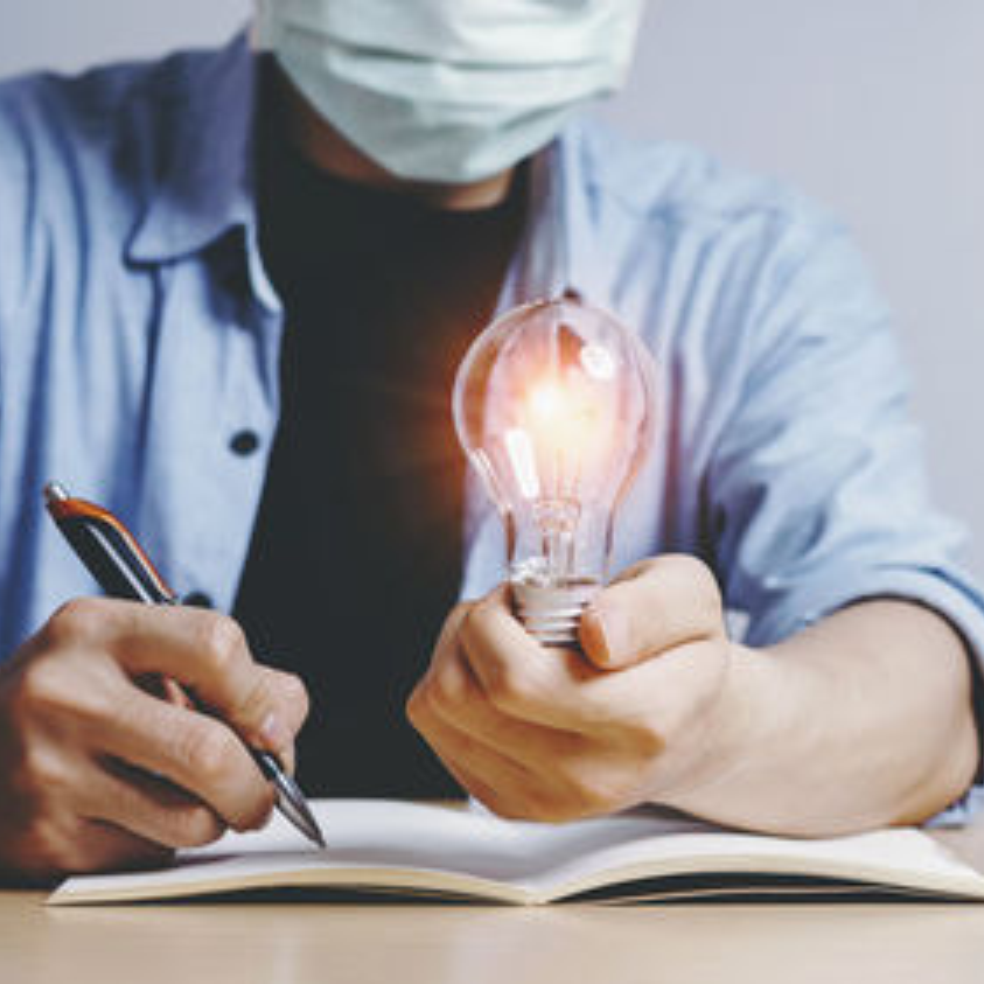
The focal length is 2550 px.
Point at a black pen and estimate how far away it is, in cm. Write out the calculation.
Location: (152, 590)
Endpoints: (57, 484), (323, 849)
Size in the image = sqrt((323 - 57)^2 + (849 - 484)^2) = 452 px
Physical size ≈ 13.7 cm
Depth = focal length * physical size / size in the image = 2550 * 13.7 / 452 = 77.3 cm
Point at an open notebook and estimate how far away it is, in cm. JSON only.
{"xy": [541, 863], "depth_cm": 76.9}
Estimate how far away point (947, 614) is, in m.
0.988
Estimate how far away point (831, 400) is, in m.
1.120
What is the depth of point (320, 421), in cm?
110.8
